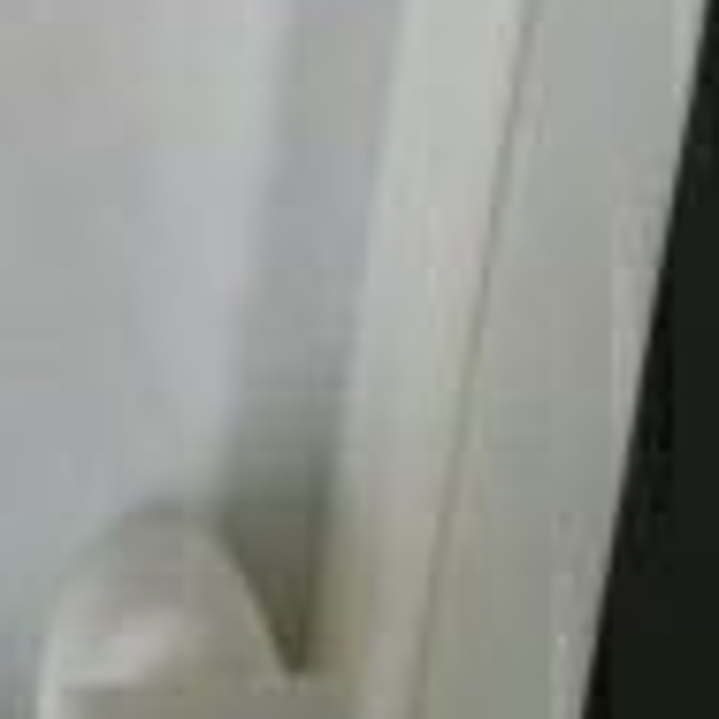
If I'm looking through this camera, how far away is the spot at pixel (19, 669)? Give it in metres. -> 0.159 metres.
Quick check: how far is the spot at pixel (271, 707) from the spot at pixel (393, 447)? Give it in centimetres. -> 4.4 centimetres.
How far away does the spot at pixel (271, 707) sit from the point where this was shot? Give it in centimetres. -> 11.0 centimetres.
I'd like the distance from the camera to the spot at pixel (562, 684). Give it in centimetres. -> 15.2 centimetres.
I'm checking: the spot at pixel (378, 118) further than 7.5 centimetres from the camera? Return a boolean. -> True
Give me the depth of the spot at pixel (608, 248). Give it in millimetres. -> 147 millimetres.
